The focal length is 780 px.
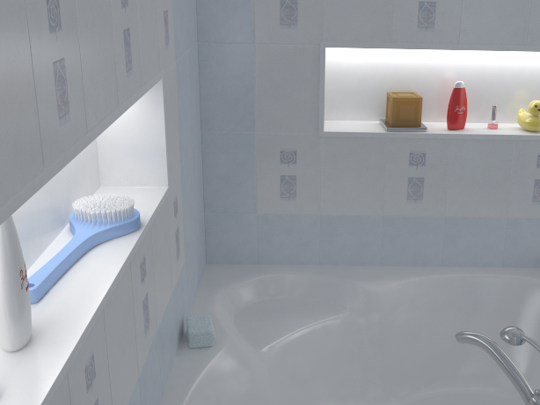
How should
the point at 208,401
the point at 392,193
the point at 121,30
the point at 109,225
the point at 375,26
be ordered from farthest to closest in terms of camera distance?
1. the point at 392,193
2. the point at 375,26
3. the point at 208,401
4. the point at 109,225
5. the point at 121,30

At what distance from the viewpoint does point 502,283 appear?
10.1ft

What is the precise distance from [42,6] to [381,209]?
2.04 metres

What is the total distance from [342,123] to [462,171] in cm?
52

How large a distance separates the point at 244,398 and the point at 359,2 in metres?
1.47

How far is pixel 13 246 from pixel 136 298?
603 mm

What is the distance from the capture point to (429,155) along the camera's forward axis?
9.95 feet

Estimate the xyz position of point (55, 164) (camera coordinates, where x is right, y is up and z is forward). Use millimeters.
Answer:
(-346, 61, 1303)

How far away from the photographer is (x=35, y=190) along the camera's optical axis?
1209mm

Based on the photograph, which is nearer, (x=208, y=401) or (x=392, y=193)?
(x=208, y=401)

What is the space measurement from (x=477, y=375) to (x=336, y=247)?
30.2 inches

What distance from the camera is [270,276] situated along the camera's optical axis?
3123 mm

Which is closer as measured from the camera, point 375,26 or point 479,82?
point 375,26

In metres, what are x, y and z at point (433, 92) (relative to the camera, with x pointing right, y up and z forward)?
(0.66, 0.45, 3.15)

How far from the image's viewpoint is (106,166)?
2312 mm

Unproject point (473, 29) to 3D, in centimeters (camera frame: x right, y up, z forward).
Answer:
(75, 64, 288)

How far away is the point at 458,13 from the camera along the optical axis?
9.39 ft

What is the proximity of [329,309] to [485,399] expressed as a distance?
2.34ft

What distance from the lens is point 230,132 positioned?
3.05m

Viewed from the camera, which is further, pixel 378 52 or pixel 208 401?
pixel 378 52

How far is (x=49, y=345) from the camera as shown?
141 centimetres

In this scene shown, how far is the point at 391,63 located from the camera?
3.12 metres

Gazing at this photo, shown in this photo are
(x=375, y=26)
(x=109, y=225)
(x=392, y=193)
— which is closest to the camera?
(x=109, y=225)
